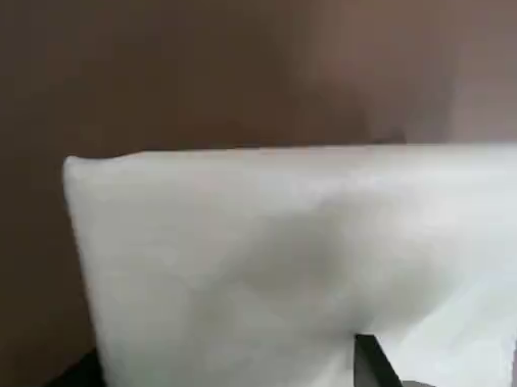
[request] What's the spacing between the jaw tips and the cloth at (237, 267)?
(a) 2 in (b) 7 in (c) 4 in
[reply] a
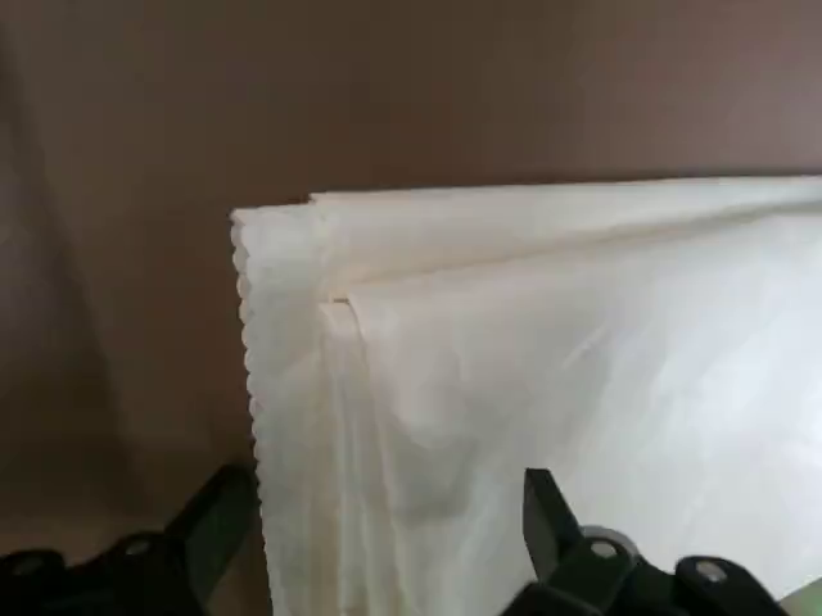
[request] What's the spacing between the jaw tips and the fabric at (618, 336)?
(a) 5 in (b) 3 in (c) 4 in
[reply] c
